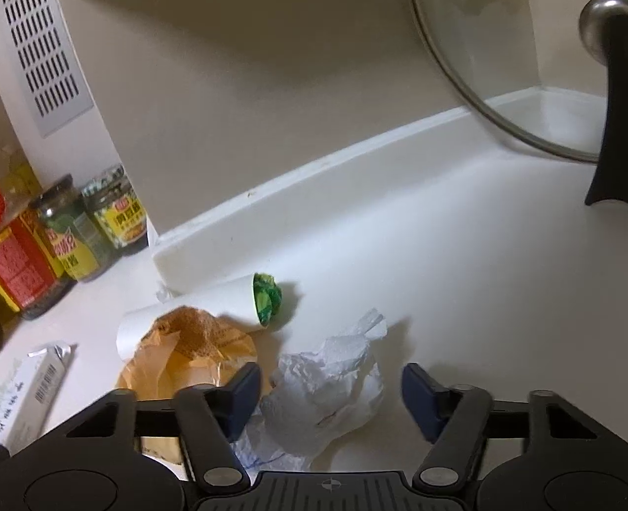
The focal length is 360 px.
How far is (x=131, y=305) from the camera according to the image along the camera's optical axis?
31.3 cm

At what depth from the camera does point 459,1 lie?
0.919 feet

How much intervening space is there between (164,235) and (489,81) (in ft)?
1.152

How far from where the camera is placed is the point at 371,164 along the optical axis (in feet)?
0.993

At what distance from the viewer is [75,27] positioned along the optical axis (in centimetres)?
17.4

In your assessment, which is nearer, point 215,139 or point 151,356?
point 151,356

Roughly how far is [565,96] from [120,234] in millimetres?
557

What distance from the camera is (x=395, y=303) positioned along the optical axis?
0.221 metres

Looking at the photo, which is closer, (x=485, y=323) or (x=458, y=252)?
(x=485, y=323)

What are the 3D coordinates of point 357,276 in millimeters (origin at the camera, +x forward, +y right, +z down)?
(252, 30, 15)

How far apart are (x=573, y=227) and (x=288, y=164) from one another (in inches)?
8.96

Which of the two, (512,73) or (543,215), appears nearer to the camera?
(543,215)

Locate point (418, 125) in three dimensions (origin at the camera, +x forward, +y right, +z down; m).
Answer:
(0.316, 0.095, -0.121)

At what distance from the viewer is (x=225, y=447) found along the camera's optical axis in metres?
0.065

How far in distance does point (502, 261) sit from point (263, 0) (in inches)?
9.84

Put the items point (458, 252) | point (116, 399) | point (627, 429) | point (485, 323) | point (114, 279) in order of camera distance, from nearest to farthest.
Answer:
point (116, 399) < point (627, 429) < point (485, 323) < point (458, 252) < point (114, 279)

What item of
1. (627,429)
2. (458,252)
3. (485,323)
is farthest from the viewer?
(458,252)

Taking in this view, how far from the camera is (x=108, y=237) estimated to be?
40.0 centimetres

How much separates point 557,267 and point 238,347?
0.202 metres

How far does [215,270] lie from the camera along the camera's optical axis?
278 mm

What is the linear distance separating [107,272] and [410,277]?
1.155 ft

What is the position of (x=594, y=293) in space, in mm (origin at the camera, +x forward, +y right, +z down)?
(174, 169, 20)

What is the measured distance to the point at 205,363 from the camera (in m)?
0.169
